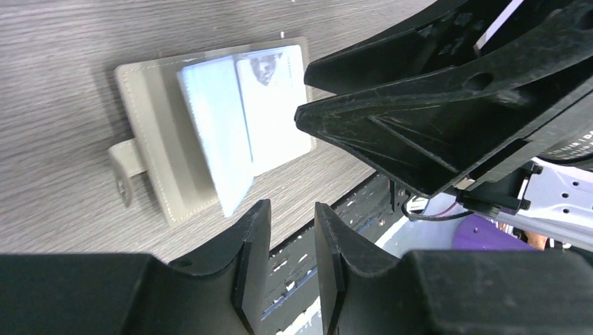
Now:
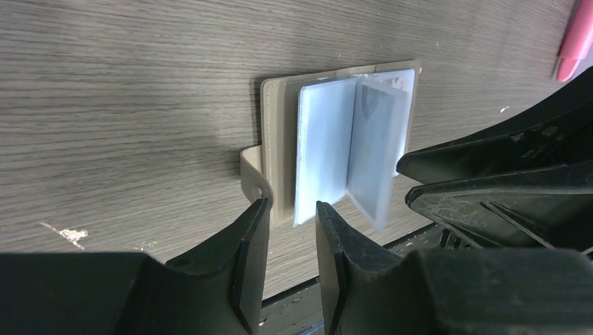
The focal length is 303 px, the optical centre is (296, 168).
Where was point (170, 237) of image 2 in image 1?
hidden
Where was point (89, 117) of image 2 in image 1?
out of view
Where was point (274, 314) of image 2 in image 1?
hidden
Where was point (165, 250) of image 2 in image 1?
hidden
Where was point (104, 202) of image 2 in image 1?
out of view
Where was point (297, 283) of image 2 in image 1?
hidden
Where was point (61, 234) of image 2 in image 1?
out of view
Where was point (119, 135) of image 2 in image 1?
out of view
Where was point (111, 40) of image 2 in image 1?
out of view
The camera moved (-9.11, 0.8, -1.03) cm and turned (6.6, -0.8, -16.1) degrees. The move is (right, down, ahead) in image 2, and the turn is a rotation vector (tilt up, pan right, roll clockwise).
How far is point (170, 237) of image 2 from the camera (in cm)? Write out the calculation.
Match in image 1: hidden, so can't triangulate
Estimated depth ≈ 17.8 cm
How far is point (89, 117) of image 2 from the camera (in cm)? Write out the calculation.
Match in image 1: out of view, so can't triangulate
Estimated depth ≈ 13.2 cm
